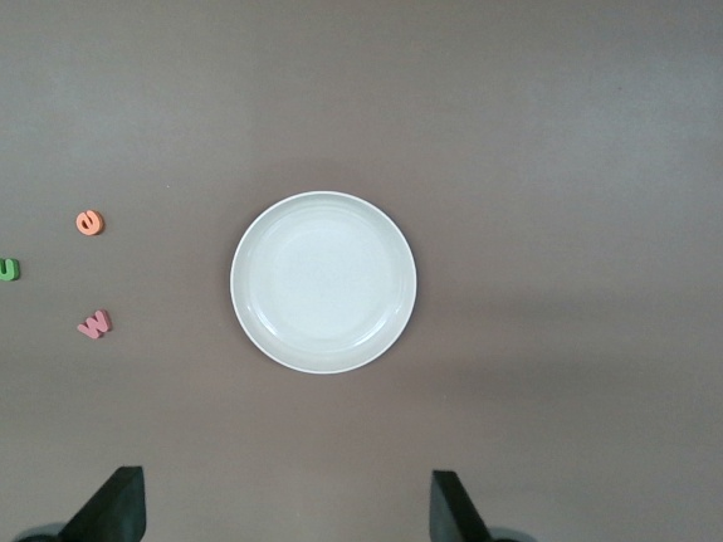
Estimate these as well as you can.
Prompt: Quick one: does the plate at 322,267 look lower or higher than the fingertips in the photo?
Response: Higher.

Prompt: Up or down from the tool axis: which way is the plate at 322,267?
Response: Up.

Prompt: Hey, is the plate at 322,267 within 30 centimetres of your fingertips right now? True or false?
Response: False.

